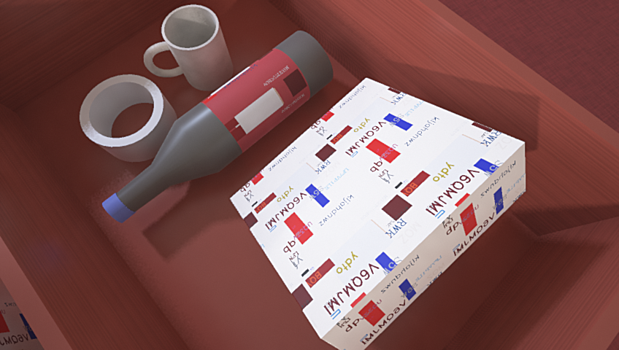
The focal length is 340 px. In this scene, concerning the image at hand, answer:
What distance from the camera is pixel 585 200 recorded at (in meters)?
0.316

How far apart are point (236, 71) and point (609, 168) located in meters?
0.425

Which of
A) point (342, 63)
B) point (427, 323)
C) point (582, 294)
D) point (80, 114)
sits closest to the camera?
point (582, 294)

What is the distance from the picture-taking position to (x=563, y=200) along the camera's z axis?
0.335 meters

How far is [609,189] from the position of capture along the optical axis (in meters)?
0.288

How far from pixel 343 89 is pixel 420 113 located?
19.3cm

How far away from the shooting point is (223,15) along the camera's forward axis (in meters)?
0.511

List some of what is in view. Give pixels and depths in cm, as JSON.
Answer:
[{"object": "box", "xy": [377, 206], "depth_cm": 25.7}, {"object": "bottle", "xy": [230, 120], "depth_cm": 37.3}, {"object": "mug", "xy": [197, 61], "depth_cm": 40.9}]

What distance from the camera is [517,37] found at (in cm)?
50.4

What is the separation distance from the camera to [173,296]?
0.380 metres

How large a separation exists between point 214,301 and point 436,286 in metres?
0.250

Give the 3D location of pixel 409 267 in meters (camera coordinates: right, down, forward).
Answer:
(0.069, 0.064, 0.234)

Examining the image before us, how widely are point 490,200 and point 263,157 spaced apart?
0.270m

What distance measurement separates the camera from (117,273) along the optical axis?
1.145ft

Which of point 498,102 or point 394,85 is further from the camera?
point 394,85

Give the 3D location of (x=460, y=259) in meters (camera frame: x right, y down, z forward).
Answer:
(0.175, 0.098, 0.395)

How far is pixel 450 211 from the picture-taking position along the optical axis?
228mm

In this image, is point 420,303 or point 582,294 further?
point 420,303
